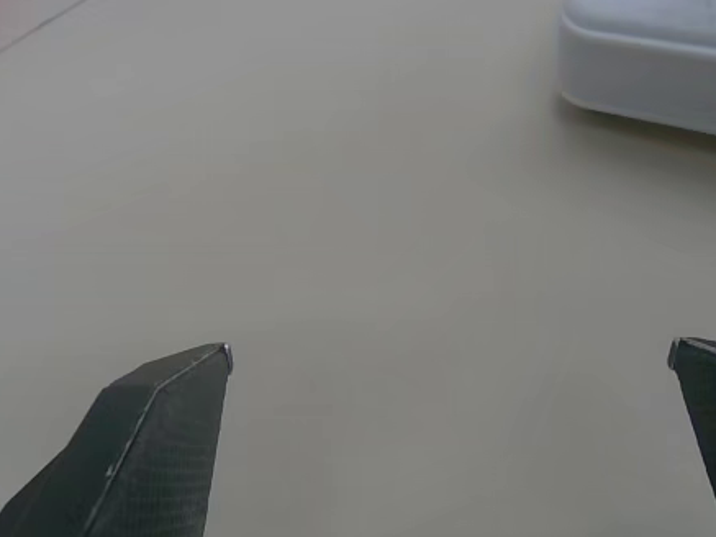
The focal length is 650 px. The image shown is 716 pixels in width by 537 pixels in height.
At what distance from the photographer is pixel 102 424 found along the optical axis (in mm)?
68

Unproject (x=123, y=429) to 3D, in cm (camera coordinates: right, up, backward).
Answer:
(-2.4, -1.7, -6.6)

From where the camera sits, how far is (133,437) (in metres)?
0.07

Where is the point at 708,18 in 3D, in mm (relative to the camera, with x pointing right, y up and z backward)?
(79, 56, -145)

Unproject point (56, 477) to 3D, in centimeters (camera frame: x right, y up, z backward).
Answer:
(-2.9, -2.0, -6.1)

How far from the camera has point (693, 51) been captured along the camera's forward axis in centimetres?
14.6

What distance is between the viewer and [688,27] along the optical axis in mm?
146

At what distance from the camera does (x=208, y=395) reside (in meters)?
0.09

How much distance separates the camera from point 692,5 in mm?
149

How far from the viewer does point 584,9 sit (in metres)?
0.16

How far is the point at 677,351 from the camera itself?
0.10 meters

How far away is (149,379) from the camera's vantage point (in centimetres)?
7.7
